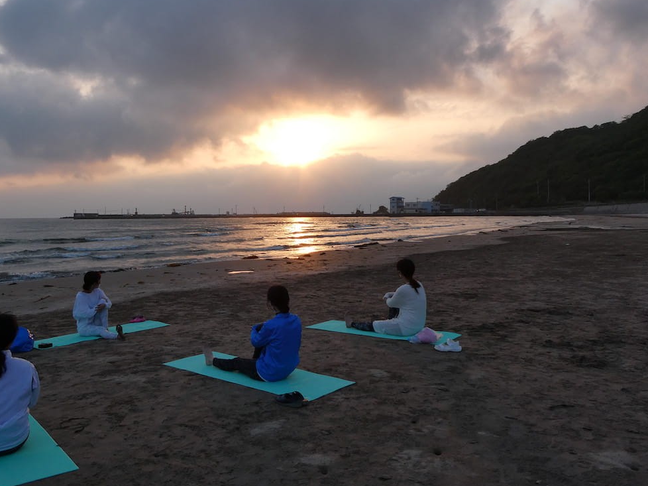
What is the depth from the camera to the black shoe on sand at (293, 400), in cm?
455.1
